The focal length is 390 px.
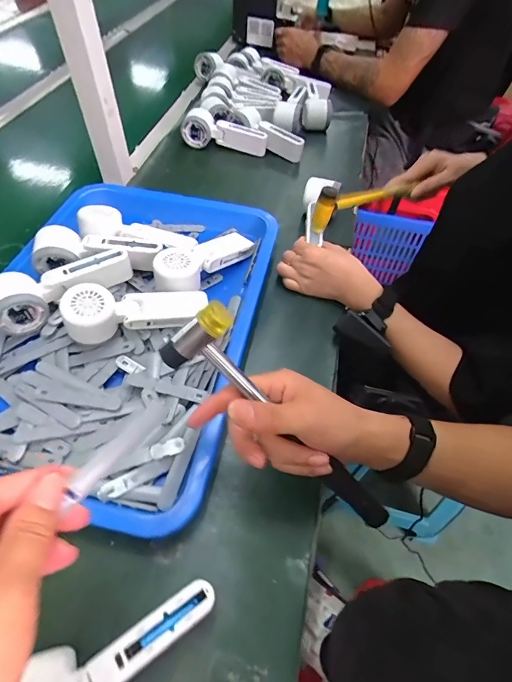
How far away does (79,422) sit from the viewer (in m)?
0.402

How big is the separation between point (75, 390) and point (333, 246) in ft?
1.250

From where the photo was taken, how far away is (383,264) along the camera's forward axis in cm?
144.0

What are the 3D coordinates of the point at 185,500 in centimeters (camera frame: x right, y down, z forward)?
(-6.5, 14.7, 35.6)

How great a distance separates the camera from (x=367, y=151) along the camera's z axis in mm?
1148

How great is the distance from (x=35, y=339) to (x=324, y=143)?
0.706m

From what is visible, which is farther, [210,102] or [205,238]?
[210,102]

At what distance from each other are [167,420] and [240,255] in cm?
27.5

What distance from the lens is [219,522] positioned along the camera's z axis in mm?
372

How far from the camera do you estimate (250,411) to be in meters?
0.276

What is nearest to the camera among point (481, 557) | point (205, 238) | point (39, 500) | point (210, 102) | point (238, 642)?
point (39, 500)

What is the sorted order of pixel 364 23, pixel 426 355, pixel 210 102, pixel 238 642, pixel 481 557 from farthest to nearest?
pixel 364 23
pixel 481 557
pixel 210 102
pixel 426 355
pixel 238 642

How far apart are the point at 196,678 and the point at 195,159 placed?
2.624 ft

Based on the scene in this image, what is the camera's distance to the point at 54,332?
1.513ft

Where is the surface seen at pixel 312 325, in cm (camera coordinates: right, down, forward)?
(7.7, -2.1, 52.6)

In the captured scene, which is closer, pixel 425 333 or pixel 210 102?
pixel 425 333

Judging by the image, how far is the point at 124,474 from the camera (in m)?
0.365

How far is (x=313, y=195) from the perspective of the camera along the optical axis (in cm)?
62.2

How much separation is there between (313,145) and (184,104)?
38.0 centimetres

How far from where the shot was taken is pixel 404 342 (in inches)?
19.16

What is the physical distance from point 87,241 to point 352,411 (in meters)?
0.412

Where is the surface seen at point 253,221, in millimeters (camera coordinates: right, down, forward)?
(-4, -187, 603)

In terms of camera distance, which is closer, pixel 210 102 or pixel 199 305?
pixel 199 305
